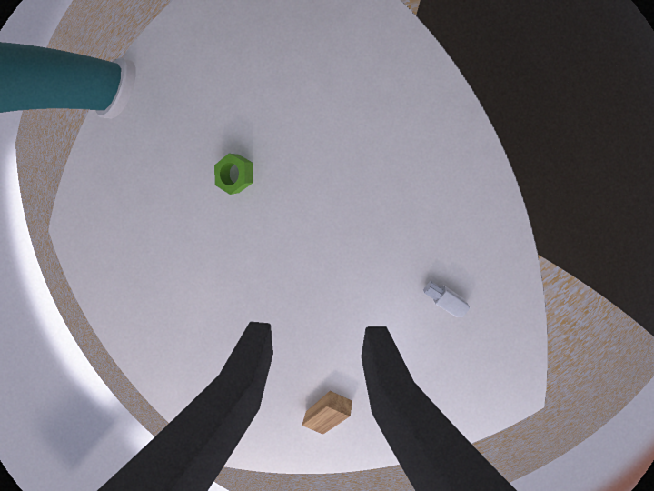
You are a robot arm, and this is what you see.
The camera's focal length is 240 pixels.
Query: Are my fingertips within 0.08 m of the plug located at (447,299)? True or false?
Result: false
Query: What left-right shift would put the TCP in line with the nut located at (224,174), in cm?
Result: left by 8.9 cm
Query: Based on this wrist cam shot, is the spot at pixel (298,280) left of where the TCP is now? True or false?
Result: true
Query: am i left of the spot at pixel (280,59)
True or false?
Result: false
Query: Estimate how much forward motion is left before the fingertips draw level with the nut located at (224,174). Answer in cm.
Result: 15.0 cm
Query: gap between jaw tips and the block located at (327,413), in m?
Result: 0.242 m
